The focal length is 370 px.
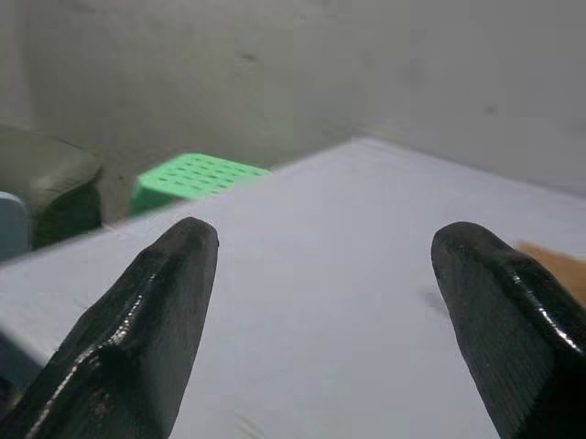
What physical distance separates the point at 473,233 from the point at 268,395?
6.08 inches

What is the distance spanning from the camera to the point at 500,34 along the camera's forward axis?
81.9 cm

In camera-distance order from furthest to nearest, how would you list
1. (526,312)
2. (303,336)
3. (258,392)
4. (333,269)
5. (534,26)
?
(534,26), (333,269), (303,336), (258,392), (526,312)

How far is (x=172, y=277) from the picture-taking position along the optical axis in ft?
0.228

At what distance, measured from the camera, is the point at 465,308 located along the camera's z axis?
8.5 centimetres

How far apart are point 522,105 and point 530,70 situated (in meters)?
0.077

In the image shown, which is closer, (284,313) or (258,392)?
(258,392)

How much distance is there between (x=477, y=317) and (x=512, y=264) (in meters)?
0.014

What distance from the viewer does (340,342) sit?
0.252 metres

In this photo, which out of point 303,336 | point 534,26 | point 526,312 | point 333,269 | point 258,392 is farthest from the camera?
point 534,26

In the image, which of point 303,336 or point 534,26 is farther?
point 534,26

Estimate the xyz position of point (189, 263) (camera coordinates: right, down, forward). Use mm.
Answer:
(-21, 10, 77)

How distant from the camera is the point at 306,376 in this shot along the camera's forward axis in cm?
21.8

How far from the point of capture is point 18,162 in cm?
84.7

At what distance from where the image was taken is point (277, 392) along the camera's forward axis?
0.203 metres

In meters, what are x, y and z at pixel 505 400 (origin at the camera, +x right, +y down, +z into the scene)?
(0.040, 0.034, 0.069)

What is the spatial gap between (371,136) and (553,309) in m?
0.883

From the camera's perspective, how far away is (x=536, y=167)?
85.3 centimetres

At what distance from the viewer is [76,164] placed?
872 millimetres

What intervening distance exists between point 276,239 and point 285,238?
0.011 m

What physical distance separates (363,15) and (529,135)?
18.42 inches

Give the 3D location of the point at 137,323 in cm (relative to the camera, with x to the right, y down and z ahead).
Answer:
(-2.5, 1.7, 6.0)

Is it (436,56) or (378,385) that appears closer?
(378,385)
